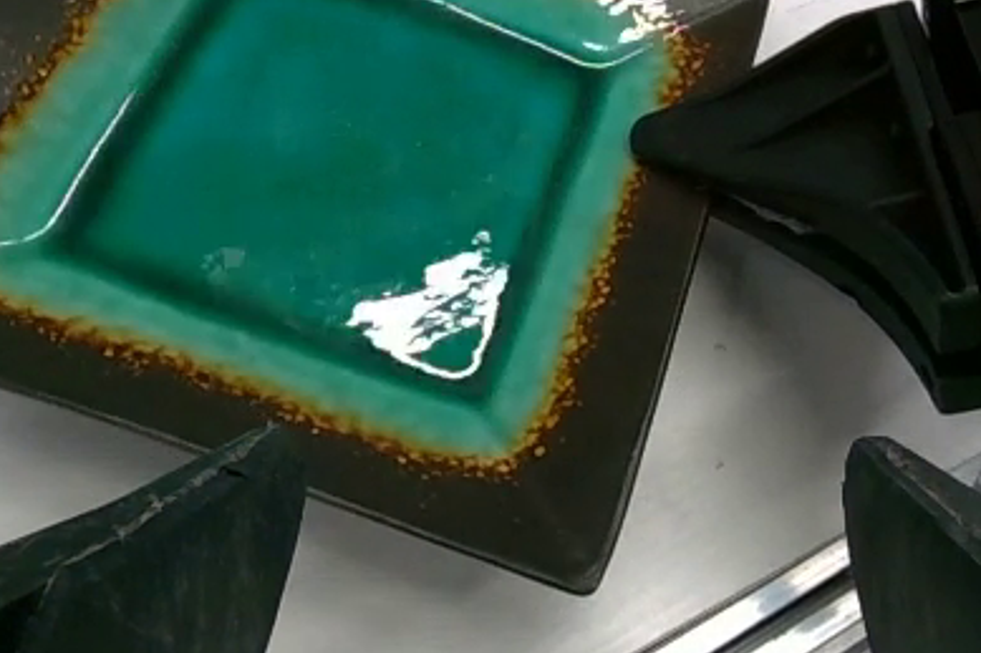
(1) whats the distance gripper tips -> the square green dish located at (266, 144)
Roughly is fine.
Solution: The separation between the fingertips and the square green dish located at (266, 144) measures 7 inches.
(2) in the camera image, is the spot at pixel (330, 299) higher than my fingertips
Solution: Yes.
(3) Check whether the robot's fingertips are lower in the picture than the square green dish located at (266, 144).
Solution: Yes.
